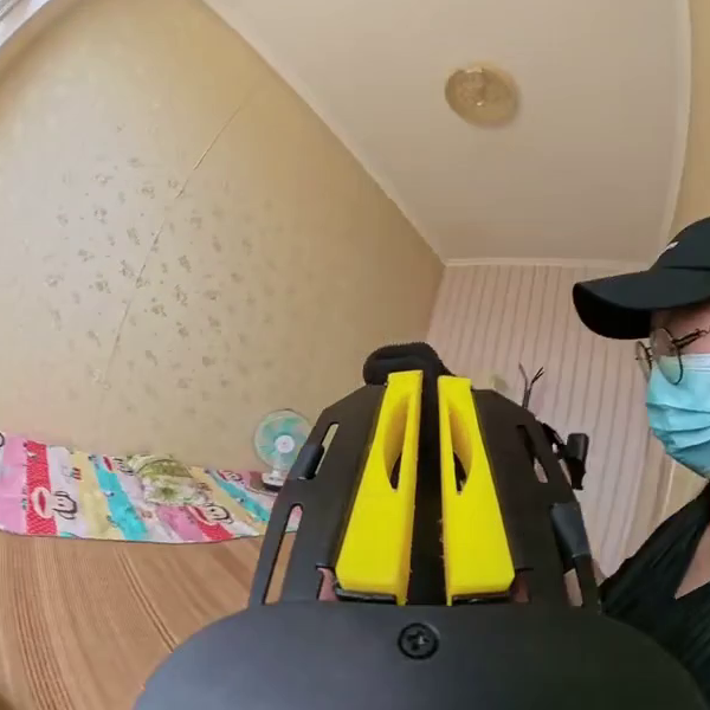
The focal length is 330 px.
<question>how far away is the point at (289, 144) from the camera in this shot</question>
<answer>2.0 metres</answer>
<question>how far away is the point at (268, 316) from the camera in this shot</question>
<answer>2.1 metres</answer>
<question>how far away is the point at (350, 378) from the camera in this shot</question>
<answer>2.7 metres</answer>
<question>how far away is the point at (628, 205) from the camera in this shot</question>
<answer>1.7 metres</answer>
